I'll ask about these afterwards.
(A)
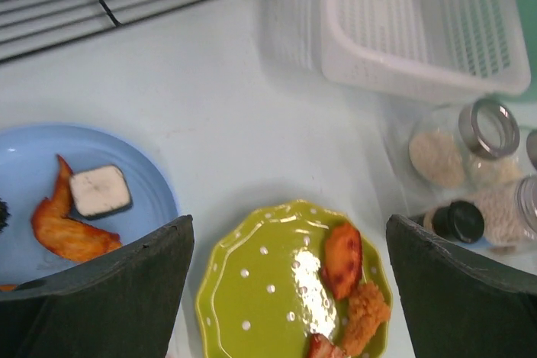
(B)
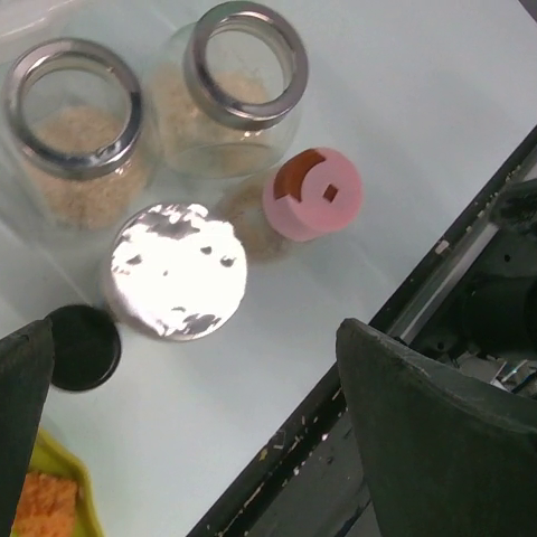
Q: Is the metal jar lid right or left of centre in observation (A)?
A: right
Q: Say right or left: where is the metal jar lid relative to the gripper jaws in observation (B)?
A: left
